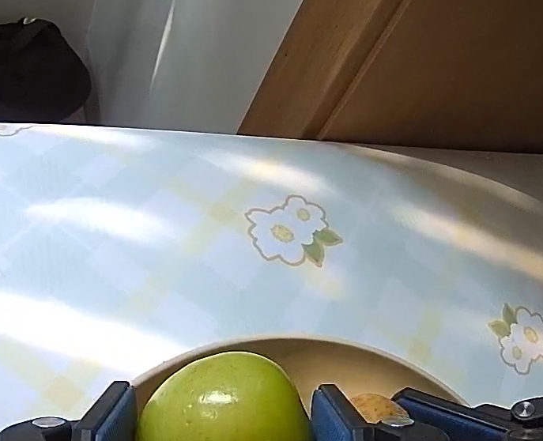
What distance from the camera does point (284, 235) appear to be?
26.4cm

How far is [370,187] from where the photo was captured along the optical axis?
308 mm

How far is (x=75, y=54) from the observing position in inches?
36.65

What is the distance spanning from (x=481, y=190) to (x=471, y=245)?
5.3 centimetres

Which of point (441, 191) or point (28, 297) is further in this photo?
point (441, 191)

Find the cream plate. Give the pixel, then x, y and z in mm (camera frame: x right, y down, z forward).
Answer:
(394, 367), at (46, 53, 209)

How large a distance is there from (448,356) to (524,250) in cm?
10.9

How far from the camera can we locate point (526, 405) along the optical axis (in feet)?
0.568

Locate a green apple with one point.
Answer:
[224,437]

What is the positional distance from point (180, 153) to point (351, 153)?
0.104m

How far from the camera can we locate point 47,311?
19.8 cm

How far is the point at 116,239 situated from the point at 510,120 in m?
0.295

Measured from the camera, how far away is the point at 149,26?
63.6 cm

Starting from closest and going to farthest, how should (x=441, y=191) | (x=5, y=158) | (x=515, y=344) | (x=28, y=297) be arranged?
(x=28, y=297) < (x=5, y=158) < (x=515, y=344) < (x=441, y=191)

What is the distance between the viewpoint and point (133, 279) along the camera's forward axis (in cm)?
22.0

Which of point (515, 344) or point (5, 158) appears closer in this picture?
point (5, 158)

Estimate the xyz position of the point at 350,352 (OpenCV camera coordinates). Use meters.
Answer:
(0.028, 0.046, 0.205)

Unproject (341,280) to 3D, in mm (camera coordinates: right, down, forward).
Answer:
(31, 27, 260)

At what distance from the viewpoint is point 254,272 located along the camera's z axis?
0.245m
